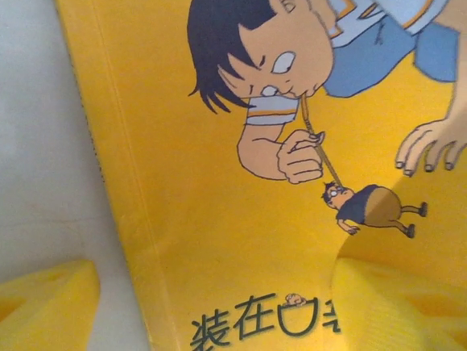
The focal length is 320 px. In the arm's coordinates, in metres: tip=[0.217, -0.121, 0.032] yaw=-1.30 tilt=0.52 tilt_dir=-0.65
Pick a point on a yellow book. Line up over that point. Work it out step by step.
Yellow book: pixel (276, 106)
Going straight down, the gripper lands at: (213, 270)
Gap right in the image ≈ 0.016 m
Gap up in the image ≈ 0.049 m
Image right, in the arm's axes = (cos(yaw), sin(yaw)) = (cos(-1.30), sin(-1.30)) = (0.267, -0.964)
Image up, in the arm's axes = (-sin(yaw), cos(yaw)) = (0.964, 0.267)
Move = gap right × image right + gap up × image up = 0.016 × (0.267, -0.964) + 0.049 × (0.964, 0.267) = (0.052, -0.002) m
New position = tip + move = (0.217, -0.121) + (0.052, -0.002) = (0.269, -0.123) m
Length of the move = √(0.052² + (-0.002)²) = 0.052 m
Lined up to begin with (within 0.02 m)? 0.052 ≥ 0.02, so no
